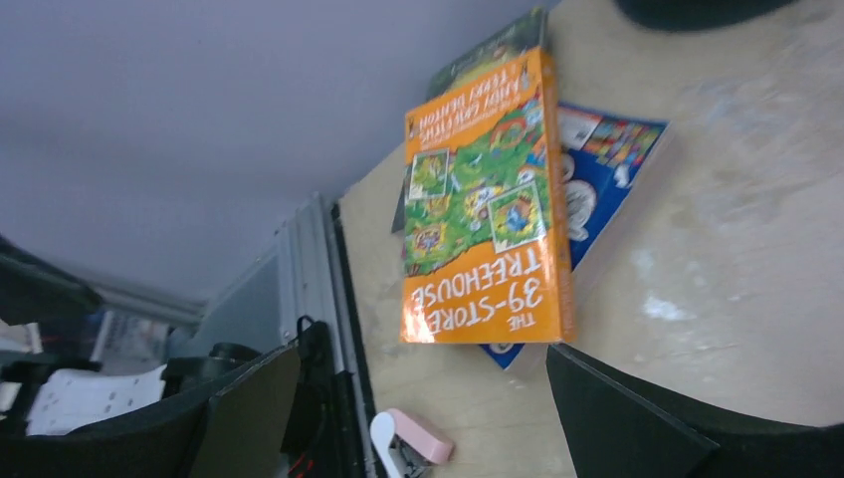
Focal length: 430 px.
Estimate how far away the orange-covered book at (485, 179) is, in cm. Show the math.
Real size: about 19.6 cm
Edge pixels: (484, 74), (488, 342)
Size in pixels = sqrt((488 - 484)^2 + (342 - 74)^2) = 268 px
Depth = focal length * real size / size in pixels = 430 * 19.6 / 268 = 31.4 cm
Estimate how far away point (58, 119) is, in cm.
43.4
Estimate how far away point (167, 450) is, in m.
0.070
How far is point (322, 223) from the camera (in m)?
0.562
